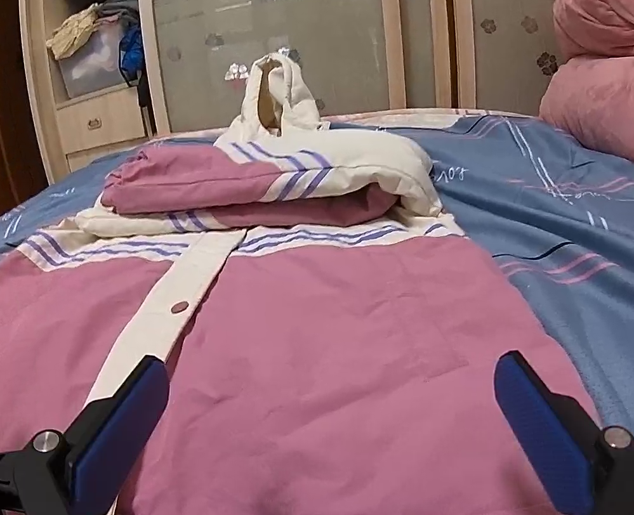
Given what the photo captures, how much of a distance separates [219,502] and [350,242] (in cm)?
24.3

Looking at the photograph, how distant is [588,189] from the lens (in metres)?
0.46

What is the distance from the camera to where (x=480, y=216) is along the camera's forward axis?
394mm

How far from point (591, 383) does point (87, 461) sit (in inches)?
9.11

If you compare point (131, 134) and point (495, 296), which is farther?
point (131, 134)

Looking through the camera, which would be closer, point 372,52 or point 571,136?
point 571,136

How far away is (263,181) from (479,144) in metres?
0.49

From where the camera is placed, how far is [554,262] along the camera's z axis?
299mm

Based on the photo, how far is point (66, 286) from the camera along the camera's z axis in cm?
32.1

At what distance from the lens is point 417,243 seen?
323mm

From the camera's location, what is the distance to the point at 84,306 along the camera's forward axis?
28.4 cm

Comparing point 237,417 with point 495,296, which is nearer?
point 237,417

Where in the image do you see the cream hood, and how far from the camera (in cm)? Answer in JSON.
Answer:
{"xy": [277, 97], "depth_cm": 69.5}

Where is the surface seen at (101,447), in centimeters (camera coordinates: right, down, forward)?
(-4.9, 4.3, 7.1)

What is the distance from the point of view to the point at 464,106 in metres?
1.08

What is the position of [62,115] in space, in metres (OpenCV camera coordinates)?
(-1.046, -0.566, 1.276)

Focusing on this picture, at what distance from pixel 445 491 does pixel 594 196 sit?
468 mm

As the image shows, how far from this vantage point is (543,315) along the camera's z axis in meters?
0.24
